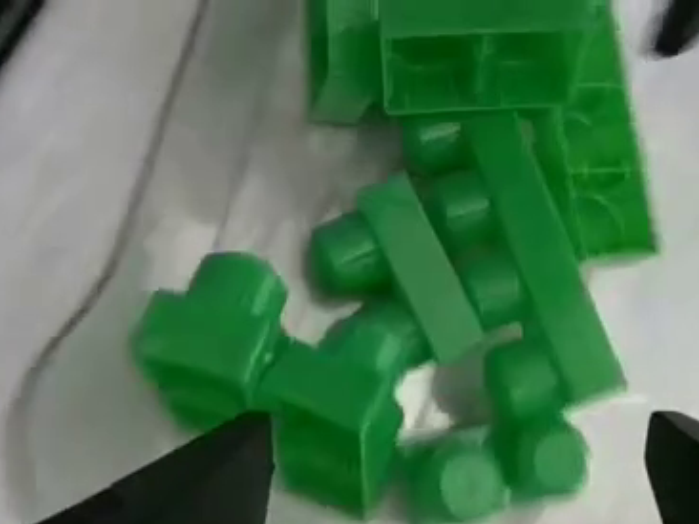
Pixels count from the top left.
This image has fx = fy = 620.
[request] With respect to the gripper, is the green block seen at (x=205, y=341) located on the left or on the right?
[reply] Left.
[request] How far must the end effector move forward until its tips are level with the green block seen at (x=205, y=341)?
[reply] 5.4 cm.
